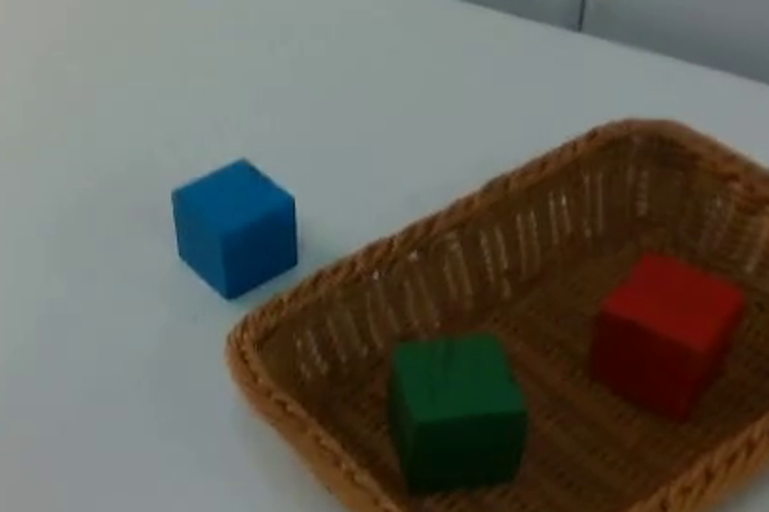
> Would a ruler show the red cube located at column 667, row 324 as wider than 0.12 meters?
No.
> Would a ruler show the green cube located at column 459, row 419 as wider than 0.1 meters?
No.
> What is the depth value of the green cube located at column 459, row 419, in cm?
48.8
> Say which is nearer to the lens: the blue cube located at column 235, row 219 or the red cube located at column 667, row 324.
red cube
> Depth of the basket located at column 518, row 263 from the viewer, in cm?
61.0
